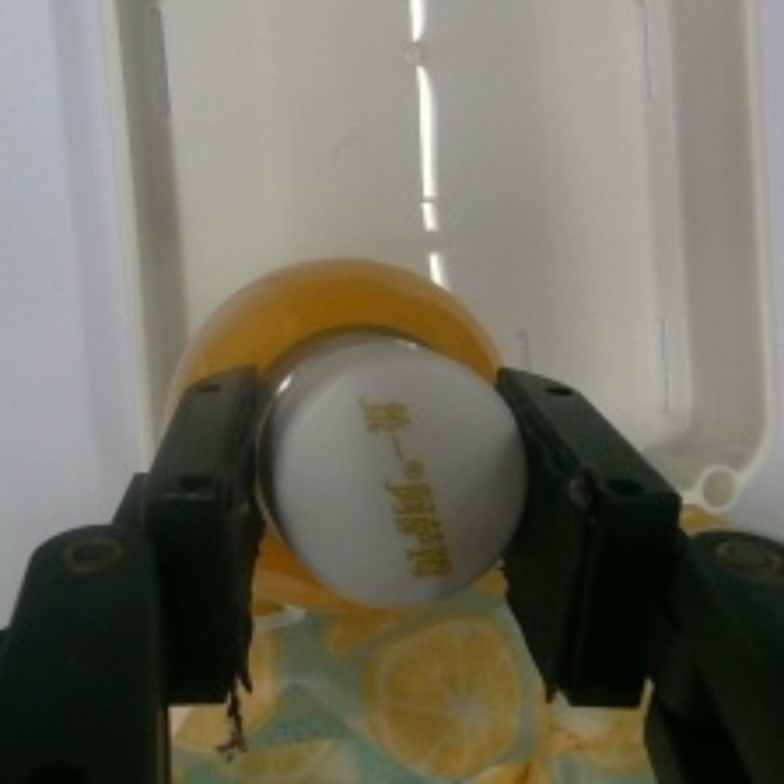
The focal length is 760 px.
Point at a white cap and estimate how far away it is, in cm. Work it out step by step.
Position in the image: (397, 467)
Opposite edges: (393, 341), (393, 607)
Size in pixels = 607 - 341 = 266 px
Physical size ≈ 3.2 cm
Distance from the camera = focal length × physical size / size in pixels = 760 × 3.2 / 266 = 9.1 cm
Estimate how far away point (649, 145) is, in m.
0.277
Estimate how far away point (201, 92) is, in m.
0.252
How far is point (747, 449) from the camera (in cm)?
25.6
